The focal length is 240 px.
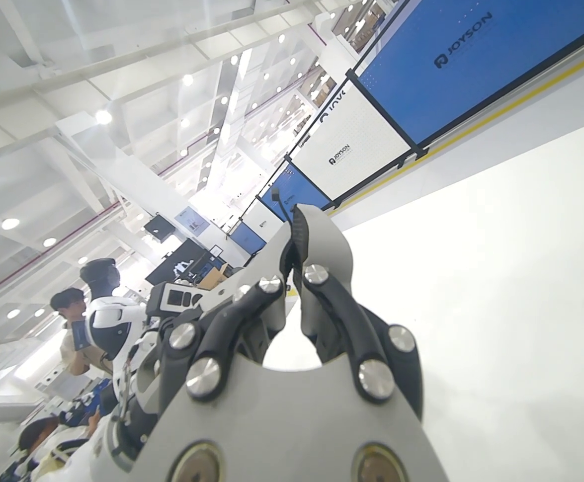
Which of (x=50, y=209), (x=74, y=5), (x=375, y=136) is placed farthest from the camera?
(x=50, y=209)

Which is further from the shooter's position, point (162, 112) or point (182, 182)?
point (182, 182)

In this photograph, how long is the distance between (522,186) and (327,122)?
2.504m

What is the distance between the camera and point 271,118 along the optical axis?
7603 millimetres

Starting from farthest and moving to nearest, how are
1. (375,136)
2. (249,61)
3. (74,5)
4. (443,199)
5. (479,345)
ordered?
1. (249,61)
2. (74,5)
3. (375,136)
4. (443,199)
5. (479,345)

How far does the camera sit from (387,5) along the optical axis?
7795mm

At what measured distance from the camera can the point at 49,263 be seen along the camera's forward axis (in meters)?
6.284

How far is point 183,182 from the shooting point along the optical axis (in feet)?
24.148

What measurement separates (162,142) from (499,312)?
847.7 cm

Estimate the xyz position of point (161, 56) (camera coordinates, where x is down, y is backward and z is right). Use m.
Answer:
(-4.804, -5.533, -3.355)

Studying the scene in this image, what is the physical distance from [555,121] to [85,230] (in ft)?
30.079

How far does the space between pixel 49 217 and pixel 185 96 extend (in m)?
4.902

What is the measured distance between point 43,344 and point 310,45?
40.286 ft

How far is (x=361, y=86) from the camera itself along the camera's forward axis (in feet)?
6.674

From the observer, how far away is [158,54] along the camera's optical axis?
5.524m

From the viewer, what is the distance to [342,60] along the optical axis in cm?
750.7

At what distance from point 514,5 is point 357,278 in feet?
7.202

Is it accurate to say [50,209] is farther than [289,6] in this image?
No

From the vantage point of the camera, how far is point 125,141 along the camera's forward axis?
19.433ft

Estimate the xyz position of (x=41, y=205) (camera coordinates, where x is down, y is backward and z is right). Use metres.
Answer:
(-0.900, -5.585, -6.169)

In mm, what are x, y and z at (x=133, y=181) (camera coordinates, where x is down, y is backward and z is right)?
(-1372, -5024, -3542)

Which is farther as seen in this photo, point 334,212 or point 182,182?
point 182,182

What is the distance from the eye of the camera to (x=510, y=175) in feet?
1.108
